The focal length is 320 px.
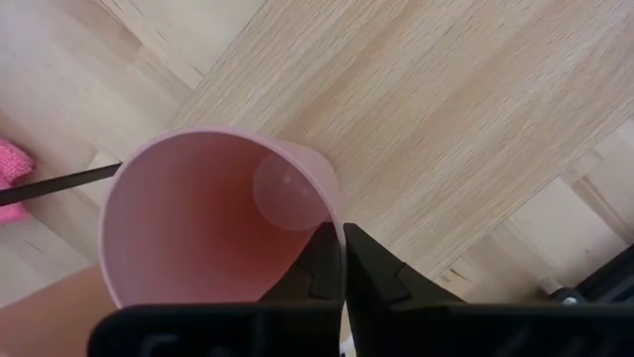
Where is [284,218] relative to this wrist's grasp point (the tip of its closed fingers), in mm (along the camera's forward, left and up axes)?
(79, 28, -4)

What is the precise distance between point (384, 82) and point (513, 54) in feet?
0.24

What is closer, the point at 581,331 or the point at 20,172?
the point at 581,331

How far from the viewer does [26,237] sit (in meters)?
0.28

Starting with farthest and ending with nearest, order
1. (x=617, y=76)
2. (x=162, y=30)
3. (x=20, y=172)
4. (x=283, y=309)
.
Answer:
1. (x=20, y=172)
2. (x=162, y=30)
3. (x=617, y=76)
4. (x=283, y=309)

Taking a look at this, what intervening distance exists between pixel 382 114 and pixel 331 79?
0.120 feet

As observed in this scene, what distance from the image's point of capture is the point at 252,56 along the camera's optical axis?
0.19 m

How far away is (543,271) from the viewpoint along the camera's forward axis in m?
0.24

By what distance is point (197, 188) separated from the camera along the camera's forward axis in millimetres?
136

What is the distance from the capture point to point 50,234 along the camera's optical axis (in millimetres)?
278

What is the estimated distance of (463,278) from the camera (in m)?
0.25

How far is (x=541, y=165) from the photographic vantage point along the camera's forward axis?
0.613ft

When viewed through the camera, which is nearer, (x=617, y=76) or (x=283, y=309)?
(x=283, y=309)

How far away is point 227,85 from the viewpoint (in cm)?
19.4

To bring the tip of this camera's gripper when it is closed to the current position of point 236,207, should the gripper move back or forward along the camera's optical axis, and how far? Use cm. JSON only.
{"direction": "forward", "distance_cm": 6.0}

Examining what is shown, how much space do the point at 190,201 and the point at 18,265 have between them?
276 millimetres

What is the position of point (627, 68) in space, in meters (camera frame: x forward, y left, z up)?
(0.172, -0.170, 0.061)

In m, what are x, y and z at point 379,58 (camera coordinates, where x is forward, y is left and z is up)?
(0.183, -0.037, 0.070)

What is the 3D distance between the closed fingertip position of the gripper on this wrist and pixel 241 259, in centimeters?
6.3

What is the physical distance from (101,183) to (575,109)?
1.105 ft

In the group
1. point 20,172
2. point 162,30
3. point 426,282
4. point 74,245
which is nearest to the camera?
point 426,282

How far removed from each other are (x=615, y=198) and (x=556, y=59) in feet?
0.42

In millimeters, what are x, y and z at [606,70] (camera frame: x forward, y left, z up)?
(173, -160, 60)

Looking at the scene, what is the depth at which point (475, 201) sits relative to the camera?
0.640ft

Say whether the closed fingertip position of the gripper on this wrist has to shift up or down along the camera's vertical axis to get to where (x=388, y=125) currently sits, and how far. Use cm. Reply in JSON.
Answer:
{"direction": "up", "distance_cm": 5.1}

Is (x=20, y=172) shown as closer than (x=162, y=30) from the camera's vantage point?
No

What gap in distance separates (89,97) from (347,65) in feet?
0.67
